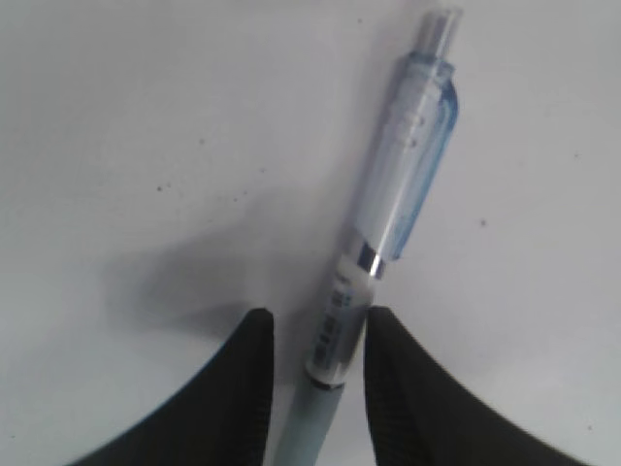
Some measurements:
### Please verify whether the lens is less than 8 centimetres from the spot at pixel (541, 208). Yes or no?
no

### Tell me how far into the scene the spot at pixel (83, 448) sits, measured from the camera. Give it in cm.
13 centimetres

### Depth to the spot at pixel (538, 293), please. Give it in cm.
13 centimetres

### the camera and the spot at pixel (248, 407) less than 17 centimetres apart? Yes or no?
yes

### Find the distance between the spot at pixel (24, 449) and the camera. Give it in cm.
13 centimetres

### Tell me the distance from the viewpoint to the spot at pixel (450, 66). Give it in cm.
11 centimetres

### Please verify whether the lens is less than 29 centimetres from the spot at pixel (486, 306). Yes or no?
yes

